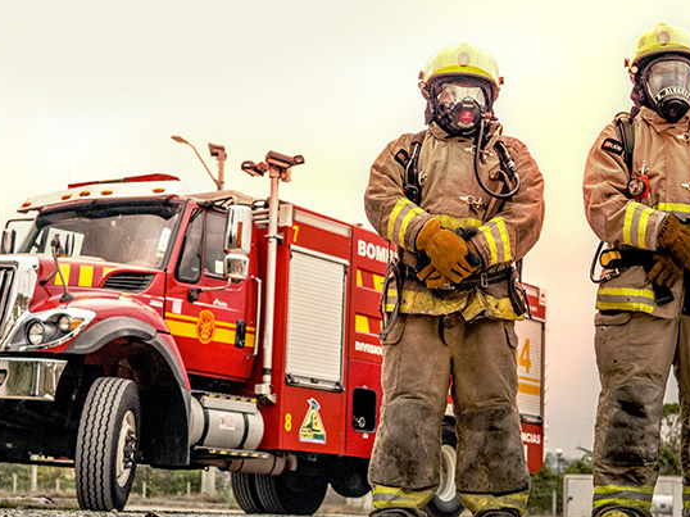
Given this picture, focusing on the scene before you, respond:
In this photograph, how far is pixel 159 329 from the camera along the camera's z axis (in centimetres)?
866

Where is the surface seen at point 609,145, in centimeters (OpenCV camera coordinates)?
(132, -56, 624)

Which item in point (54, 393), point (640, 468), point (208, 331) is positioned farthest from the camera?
point (208, 331)

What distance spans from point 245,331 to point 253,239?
795mm

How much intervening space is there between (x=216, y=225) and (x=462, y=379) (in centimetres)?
396

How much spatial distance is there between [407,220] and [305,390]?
4.76m

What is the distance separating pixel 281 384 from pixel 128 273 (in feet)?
5.69

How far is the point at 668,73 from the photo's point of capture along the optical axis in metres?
6.32

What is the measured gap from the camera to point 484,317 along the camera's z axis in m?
5.98

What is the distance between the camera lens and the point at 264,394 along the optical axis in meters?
9.98

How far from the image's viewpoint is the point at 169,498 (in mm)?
23206

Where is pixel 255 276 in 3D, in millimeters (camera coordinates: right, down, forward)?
(-722, 146, 10163)

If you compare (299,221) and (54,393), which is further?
(299,221)

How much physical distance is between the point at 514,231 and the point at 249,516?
13.6 ft

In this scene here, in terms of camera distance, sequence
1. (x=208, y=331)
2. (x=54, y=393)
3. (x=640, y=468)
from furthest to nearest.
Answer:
(x=208, y=331) → (x=54, y=393) → (x=640, y=468)

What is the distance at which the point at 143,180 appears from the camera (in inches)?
396

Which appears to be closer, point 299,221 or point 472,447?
point 472,447

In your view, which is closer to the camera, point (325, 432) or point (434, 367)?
point (434, 367)

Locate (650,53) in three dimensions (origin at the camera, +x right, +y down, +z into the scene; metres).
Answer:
(1.55, -1.04, 6.37)

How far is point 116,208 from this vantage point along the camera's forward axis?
387 inches

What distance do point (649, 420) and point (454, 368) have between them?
959mm

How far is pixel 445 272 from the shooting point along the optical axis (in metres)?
5.83

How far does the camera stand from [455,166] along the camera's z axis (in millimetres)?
6284
